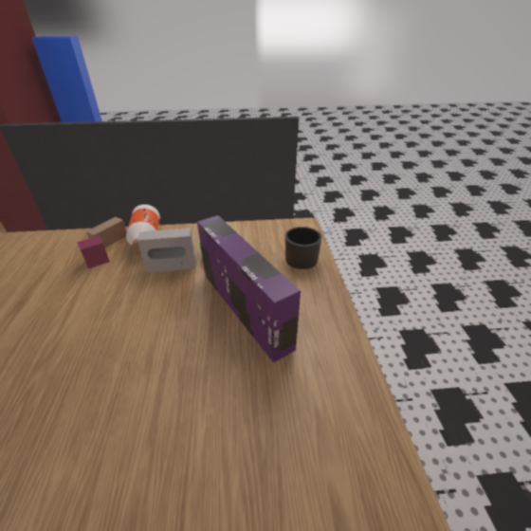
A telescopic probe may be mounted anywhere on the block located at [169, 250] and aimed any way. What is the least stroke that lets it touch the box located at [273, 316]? 3 centimetres
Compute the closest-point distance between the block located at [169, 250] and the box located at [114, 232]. 12 centimetres
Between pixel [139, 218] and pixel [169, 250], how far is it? 11 centimetres
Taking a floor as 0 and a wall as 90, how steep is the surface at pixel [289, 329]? 90 deg
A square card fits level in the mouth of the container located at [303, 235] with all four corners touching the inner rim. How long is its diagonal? 6 centimetres
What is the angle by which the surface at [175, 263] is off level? 89 deg
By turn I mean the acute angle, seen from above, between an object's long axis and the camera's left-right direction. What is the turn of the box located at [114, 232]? 58 deg
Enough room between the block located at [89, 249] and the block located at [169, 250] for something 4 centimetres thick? yes
